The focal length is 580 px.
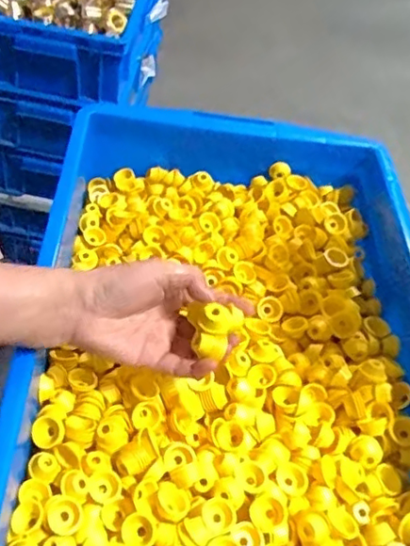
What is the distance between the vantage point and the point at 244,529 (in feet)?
1.406

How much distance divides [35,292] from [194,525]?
7.93 inches

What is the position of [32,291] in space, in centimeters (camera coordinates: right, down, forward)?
(-11.9, 1.3, 38.8)

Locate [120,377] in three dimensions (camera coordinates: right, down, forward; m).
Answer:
(-0.072, 0.087, 0.481)

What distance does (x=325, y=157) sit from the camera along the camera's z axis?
0.685 metres

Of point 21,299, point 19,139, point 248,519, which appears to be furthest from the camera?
point 19,139

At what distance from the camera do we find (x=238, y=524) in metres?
0.428

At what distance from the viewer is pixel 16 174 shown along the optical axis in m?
1.071

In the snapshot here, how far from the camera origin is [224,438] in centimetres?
48.3

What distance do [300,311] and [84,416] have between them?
0.238 metres

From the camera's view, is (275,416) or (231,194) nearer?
(275,416)

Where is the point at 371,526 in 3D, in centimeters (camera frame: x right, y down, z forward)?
(12.4, 19.1, 45.6)

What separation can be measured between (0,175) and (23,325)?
0.765m

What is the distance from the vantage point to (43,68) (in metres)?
0.884

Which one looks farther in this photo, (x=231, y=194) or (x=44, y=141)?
(x=44, y=141)

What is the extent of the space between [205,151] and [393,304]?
26.5cm

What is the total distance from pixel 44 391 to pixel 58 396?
0.014 metres

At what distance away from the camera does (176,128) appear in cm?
63.9

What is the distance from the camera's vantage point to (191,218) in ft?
2.074

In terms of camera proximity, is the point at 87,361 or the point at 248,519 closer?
the point at 248,519

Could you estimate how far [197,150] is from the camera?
671 mm

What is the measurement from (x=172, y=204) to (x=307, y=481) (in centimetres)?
31.9

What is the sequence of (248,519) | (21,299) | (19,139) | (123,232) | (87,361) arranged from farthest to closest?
(19,139) → (123,232) → (87,361) → (248,519) → (21,299)
